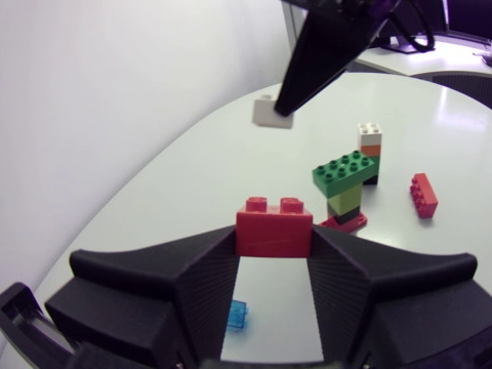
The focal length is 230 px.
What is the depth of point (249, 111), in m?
0.68
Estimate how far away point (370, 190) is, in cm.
34.2
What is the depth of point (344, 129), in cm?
49.7
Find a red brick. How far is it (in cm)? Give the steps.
Pixel: (275, 222)
Endpoints: (236, 227), (312, 227)
Span in pixels = 312 - 236 = 76 px
True span ≈ 3.2 cm
Distance = focal length * true span / span in pixels = 230 * 3.2 / 76 = 9.7 cm
